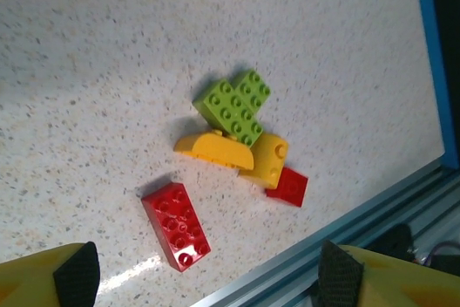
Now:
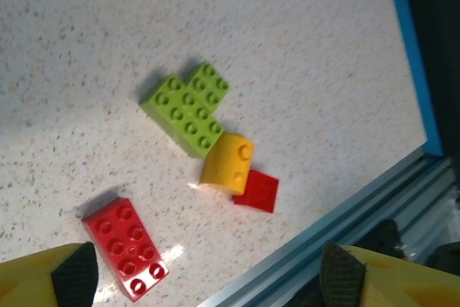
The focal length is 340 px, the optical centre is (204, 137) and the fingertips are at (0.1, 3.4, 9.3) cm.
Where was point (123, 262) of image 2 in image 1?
[175, 237]
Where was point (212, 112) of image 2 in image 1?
[254, 113]
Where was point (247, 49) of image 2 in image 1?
[286, 58]
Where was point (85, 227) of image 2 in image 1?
[144, 205]
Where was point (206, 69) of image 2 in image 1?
[252, 75]
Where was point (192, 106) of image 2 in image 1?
[238, 108]
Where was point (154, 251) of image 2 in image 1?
[200, 231]
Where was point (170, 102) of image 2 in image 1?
[221, 103]
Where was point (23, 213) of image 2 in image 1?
[96, 189]
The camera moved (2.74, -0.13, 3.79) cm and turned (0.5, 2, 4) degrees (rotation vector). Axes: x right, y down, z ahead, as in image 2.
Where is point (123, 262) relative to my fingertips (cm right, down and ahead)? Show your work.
Same point in image 1: (175, 237)
Lens distortion: small
Corrected for the turn = (175, 237) rotated by (-0.5, -2, -4) degrees = (170, 243)
Parallax in x = 170 - 123 = 47 px
Pixels from centre = 170 - 204 = -34 px
Depth = (focal length * move right - pixels from centre * move ahead) / parallax = (340 * 2.74 - (-34) * 3.79) / 47 = (931.6 - (-128.86)) / 47 = 1060.46 / 47 = 22.6 cm
Right of the camera = (x - centre x) * depth / focal length = (123 - 204) * 22.6 / 340 = -5.4 cm
Down from the camera = (y - centre y) * depth / focal length = (262 - 137) * 22.6 / 340 = 8.3 cm
From the fingertips = (right, down, depth) - fingertips = (-5.4, 8.3, 22.6) - (0.1, 3.4, 9.3) = (-5.5, 4.9, 13.3) cm
Is that point where the fingertips would close? no
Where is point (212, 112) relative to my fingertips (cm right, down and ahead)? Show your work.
Same point in image 1: (254, 113)
Lens distortion: small
Corrected for the turn = (254, 113) rotated by (-0.5, -2, -4) degrees = (240, 113)
Parallax in x = 240 - 212 = 28 px
Pixels from centre = 240 - 204 = 36 px
Depth = (focal length * move right - pixels from centre * move ahead) / parallax = (340 * 2.74 - 36 * 3.79) / 28 = (931.6 - 136.44) / 28 = 795.16 / 28 = 28.4 cm
Right of the camera = (x - centre x) * depth / focal length = (212 - 204) * 28.4 / 340 = 0.7 cm
Down from the camera = (y - centre y) * depth / focal length = (112 - 137) * 28.4 / 340 = -2.1 cm
From the fingertips = (right, down, depth) - fingertips = (0.7, -2.1, 28.4) - (0.1, 3.4, 9.3) = (0.6, -5.5, 19.1) cm
Is that point where the fingertips would close? no
